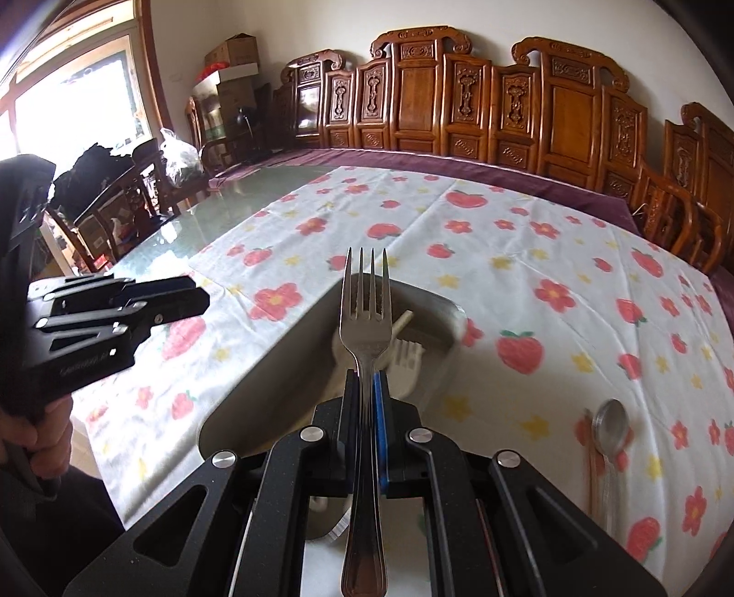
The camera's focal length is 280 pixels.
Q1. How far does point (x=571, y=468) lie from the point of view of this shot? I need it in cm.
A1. 15.2 cm

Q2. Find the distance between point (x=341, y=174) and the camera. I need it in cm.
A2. 66.0 cm

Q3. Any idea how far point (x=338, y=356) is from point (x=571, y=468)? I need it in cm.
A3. 22.5 cm

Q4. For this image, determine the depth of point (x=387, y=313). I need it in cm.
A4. 15.1 cm

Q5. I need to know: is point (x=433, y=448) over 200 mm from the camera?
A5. Nope

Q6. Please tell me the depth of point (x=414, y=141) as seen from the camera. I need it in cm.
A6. 115.2 cm

